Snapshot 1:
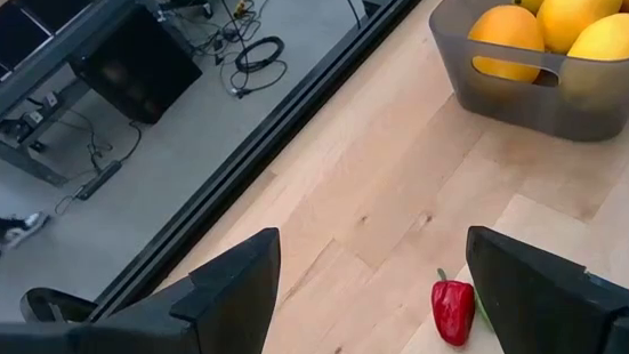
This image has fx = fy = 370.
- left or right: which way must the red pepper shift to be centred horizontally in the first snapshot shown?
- Left.
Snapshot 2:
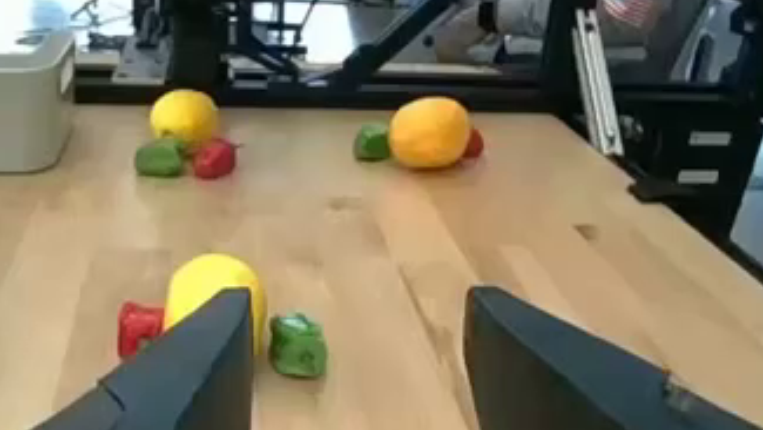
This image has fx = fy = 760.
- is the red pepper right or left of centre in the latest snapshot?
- Left.
